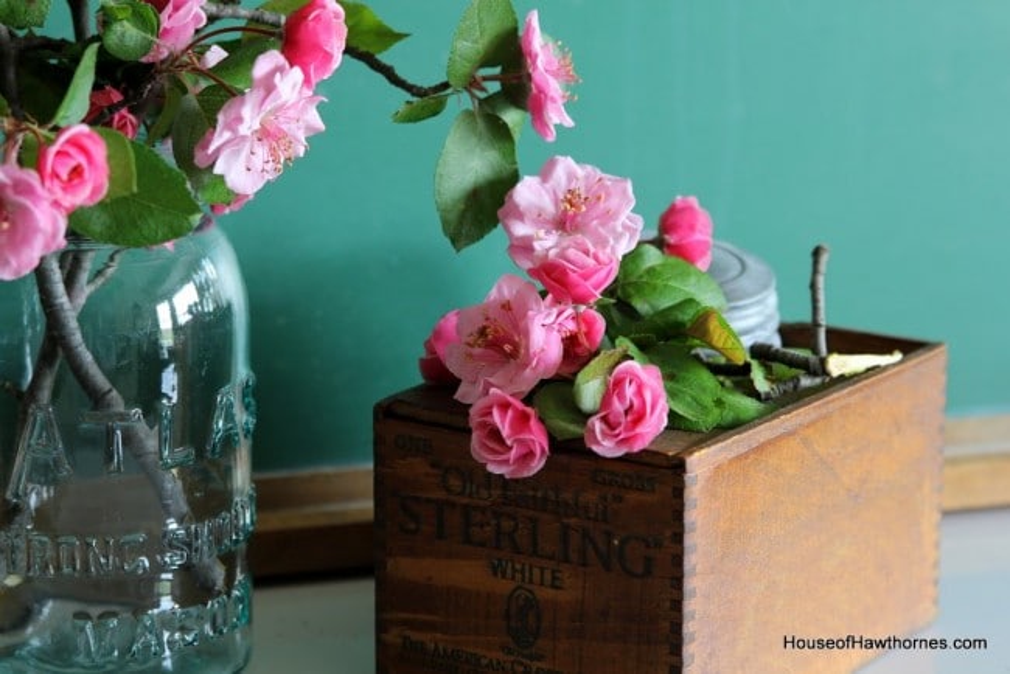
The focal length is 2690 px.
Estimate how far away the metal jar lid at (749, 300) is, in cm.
88.3
